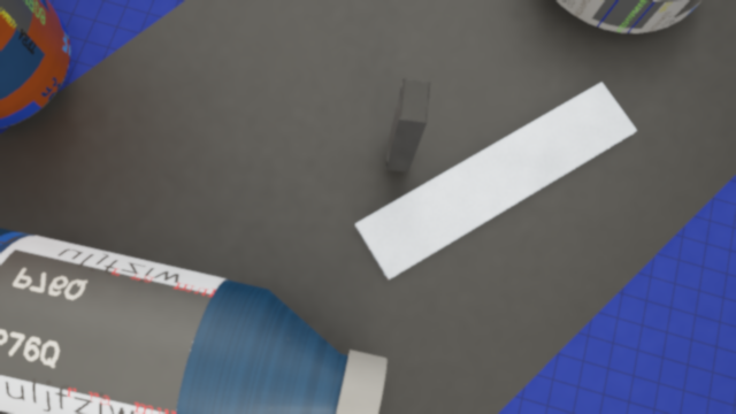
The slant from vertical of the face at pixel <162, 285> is 44°.
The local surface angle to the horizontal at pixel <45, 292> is 20°.
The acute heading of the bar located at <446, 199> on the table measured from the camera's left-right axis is 31°.
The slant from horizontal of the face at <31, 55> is 90°.
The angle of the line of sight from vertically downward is 15°.
